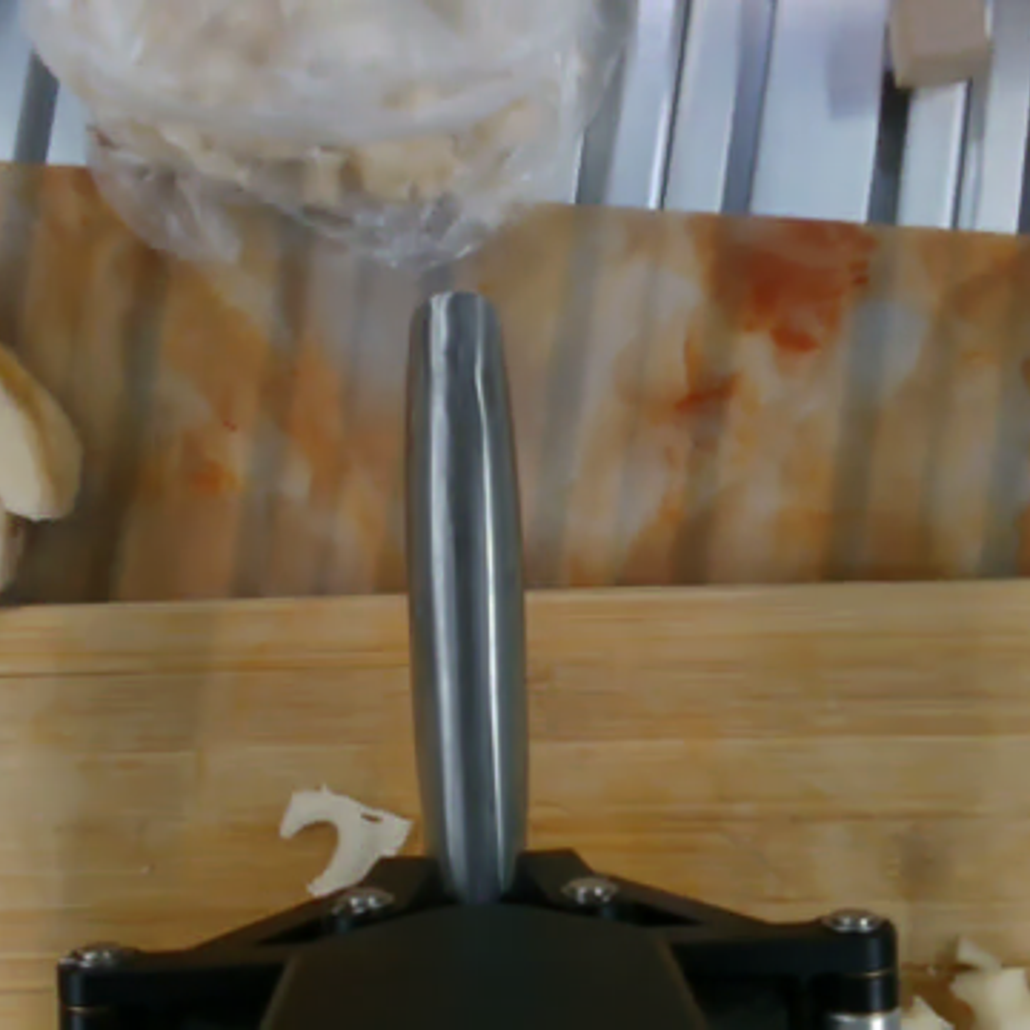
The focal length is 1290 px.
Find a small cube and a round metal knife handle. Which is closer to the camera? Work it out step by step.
Small cube: pixel (945, 58), depth ≈ 34.6 cm
Round metal knife handle: pixel (462, 442), depth ≈ 16.1 cm
Depths: 16.1 < 34.6
Closer: round metal knife handle
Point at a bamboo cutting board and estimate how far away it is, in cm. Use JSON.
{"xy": [894, 748], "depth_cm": 32.8}
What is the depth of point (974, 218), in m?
0.358
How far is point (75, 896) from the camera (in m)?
0.338
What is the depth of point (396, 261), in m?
0.364
